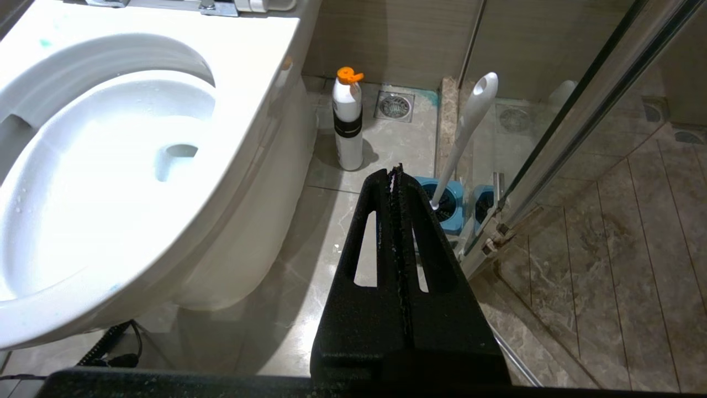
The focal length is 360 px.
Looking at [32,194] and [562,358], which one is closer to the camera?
[32,194]

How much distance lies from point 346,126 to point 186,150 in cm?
30.7

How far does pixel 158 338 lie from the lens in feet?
2.280

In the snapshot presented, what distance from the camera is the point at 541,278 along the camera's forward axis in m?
0.703

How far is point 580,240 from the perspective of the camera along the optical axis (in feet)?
2.442

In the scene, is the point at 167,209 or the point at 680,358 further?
the point at 680,358

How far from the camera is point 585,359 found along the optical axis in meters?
0.618

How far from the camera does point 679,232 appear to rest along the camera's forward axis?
74.0 centimetres

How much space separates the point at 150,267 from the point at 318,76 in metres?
0.848

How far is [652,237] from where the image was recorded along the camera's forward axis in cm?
73.7

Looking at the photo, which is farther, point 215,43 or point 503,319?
point 503,319

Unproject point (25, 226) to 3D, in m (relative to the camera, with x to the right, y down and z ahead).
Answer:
(-0.421, 0.035, 0.448)

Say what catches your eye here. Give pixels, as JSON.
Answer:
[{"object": "glass shower door", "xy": [579, 110]}, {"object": "brush", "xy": [469, 122]}]

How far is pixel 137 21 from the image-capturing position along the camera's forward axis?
50.5 centimetres

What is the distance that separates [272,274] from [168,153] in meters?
0.311

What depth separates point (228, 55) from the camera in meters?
0.472

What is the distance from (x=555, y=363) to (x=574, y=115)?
50.6 centimetres

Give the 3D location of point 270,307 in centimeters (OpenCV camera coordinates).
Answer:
(-17.0, 21.8, 71.4)
